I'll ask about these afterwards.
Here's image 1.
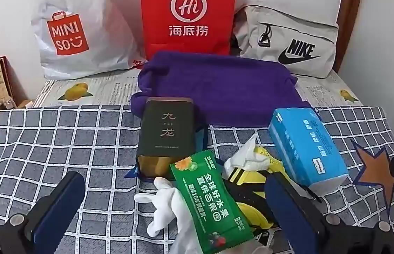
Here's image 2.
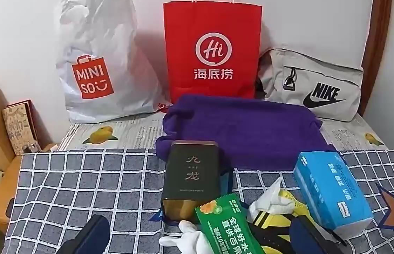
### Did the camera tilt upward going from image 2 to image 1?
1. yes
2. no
2. no

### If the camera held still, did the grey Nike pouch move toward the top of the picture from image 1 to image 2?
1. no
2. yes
1. no

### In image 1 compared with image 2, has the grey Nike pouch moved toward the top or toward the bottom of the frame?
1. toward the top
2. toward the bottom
1. toward the top

